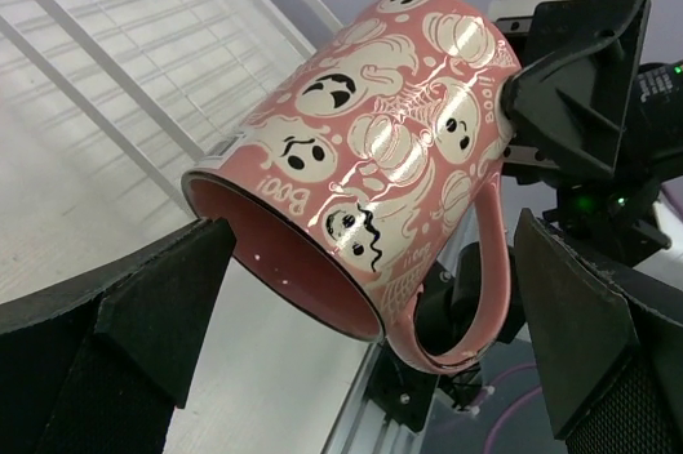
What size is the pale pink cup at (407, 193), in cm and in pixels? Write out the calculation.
Real span ≈ 11.0 cm
Opposite edges: (291, 303), (499, 108)
Span in pixels = √((499 − 291)² + (303 − 108)²) = 285 px
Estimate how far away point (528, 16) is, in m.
0.306
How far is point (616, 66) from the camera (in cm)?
24.3
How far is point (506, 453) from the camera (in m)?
0.558
